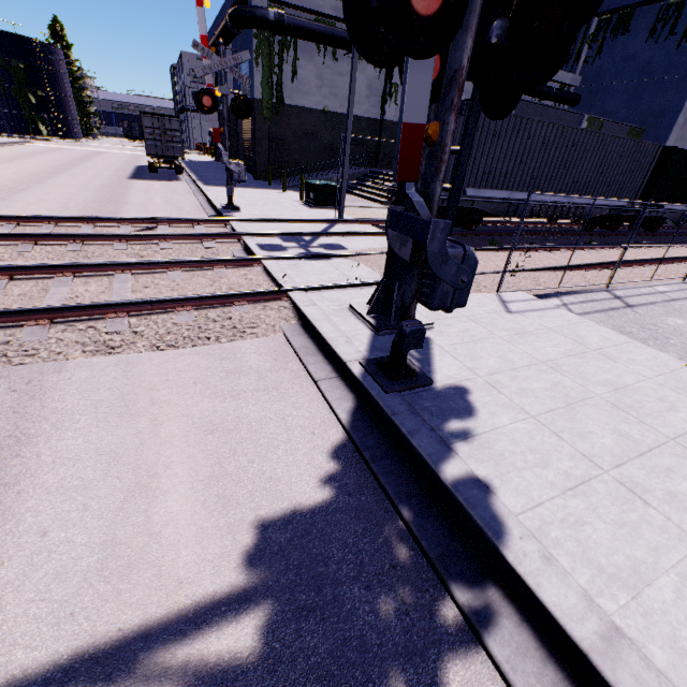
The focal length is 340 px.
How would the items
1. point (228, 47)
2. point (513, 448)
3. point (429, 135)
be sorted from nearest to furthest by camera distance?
point (429, 135) → point (513, 448) → point (228, 47)

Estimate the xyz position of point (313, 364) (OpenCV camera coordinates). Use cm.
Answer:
(-41, 29, 477)

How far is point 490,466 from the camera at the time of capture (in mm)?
3195

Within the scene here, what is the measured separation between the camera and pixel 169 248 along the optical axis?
877cm

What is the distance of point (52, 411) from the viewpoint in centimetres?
362

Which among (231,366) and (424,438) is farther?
(231,366)

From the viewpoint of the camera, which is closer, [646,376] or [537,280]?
[646,376]

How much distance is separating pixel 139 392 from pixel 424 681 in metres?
3.77

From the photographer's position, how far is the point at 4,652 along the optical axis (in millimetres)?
1967

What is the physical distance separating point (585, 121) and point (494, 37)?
3066 cm

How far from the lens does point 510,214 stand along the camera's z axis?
45.0ft

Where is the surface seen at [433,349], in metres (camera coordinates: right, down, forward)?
(1.33, 0.09, 5.08)

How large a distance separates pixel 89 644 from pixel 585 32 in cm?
4757

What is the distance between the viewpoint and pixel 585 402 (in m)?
4.27

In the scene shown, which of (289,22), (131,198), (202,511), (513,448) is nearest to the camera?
(202,511)

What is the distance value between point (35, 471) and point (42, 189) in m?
17.6

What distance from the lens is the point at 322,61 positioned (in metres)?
23.7

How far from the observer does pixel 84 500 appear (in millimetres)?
2801

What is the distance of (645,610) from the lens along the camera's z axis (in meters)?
2.24

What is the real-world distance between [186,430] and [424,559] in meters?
2.55

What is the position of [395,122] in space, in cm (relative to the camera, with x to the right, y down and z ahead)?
(417, -1766, 2750)

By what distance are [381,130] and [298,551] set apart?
30.9m

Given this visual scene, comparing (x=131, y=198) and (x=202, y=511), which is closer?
(x=202, y=511)
